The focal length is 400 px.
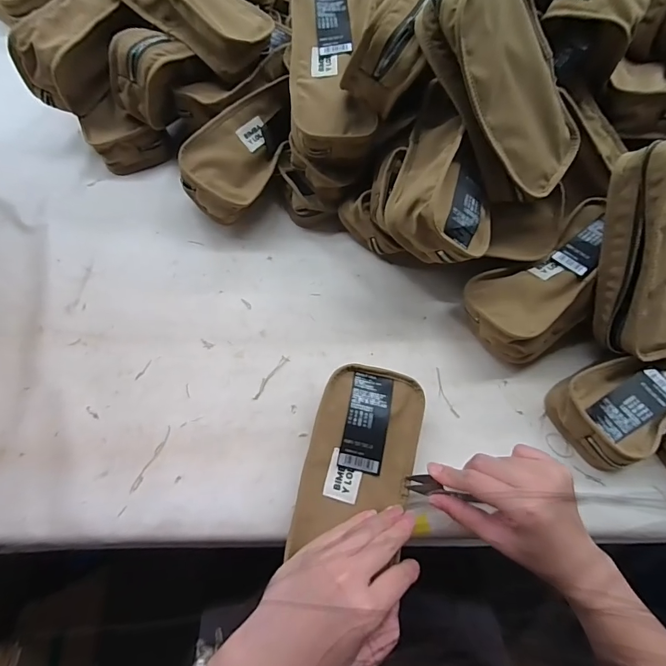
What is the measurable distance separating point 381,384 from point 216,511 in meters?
0.181

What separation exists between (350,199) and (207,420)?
0.913 feet

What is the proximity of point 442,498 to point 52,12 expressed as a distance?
2.053ft

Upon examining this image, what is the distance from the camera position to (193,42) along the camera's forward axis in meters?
0.433

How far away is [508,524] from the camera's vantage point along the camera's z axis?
313 mm

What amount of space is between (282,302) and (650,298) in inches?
13.38

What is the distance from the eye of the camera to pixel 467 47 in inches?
11.50

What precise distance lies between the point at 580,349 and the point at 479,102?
0.920 feet

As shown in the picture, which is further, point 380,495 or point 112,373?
point 112,373

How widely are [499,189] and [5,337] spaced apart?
51.2 cm

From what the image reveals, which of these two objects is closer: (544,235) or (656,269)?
(656,269)

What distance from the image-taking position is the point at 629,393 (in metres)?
0.380

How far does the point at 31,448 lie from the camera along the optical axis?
14.53 inches

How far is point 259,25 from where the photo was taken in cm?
44.6

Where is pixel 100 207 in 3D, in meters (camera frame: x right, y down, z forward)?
(-0.284, -0.153, 0.476)

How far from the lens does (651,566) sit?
893 millimetres

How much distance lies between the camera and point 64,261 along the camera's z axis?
441 millimetres

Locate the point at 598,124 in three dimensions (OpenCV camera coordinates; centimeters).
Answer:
(28.3, -22.4, 42.7)

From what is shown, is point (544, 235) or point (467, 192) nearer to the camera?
point (467, 192)

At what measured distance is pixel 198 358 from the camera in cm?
41.5

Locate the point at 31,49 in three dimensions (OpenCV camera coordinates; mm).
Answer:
(-315, -296, 395)
